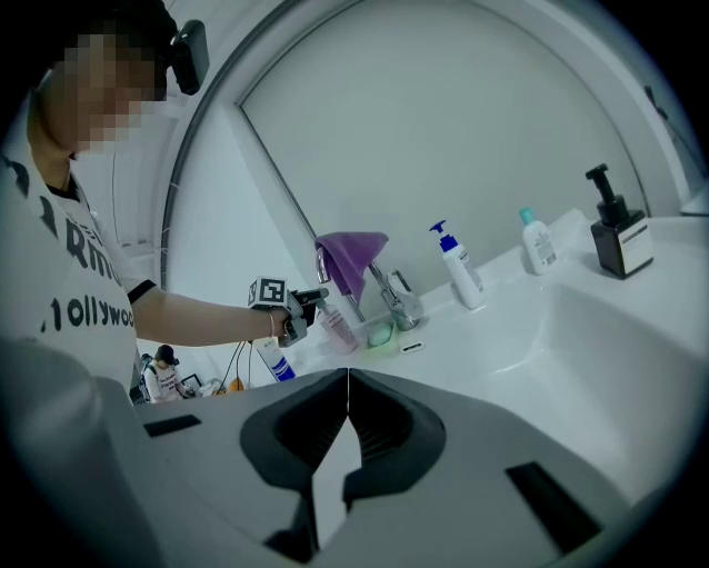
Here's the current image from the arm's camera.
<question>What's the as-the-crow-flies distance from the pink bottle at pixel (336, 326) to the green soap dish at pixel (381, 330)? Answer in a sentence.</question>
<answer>A string stretched from the pink bottle at pixel (336, 326) to the green soap dish at pixel (381, 330) would measure 0.114 m.</answer>
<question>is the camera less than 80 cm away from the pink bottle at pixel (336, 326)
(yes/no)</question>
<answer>yes</answer>
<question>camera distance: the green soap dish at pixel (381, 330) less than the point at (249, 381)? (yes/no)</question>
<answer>yes</answer>
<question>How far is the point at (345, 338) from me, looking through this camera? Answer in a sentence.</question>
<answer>In camera coordinates, the point at (345, 338) has a depth of 0.408 m.</answer>
